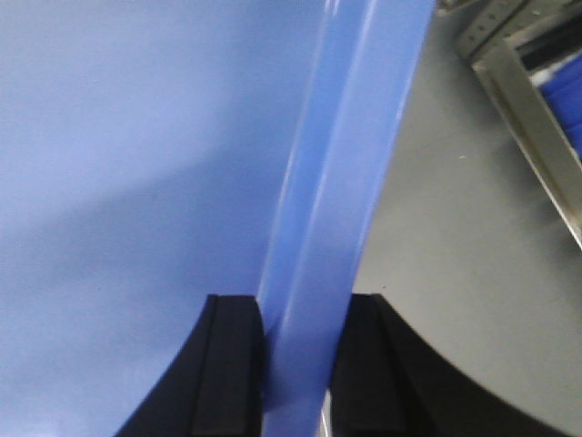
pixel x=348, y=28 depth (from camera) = 10.1 cm.
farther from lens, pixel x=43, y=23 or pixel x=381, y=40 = Pixel x=43, y=23.
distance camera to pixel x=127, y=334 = 19.1 cm.
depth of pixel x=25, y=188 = 18.8 cm.
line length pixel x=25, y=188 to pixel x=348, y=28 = 15.4 cm.
